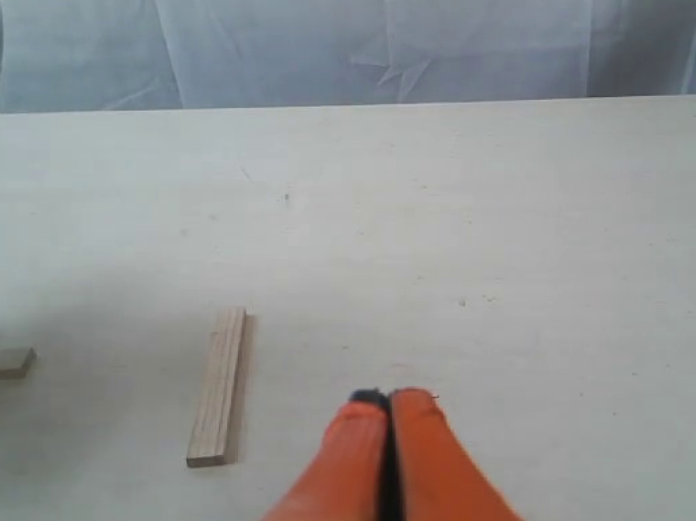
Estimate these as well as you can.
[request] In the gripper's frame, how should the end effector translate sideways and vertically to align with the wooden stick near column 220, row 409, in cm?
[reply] 8.4 centimetres left, 11.4 centimetres down.
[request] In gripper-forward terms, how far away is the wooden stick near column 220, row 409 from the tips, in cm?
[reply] 18.8 centimetres.
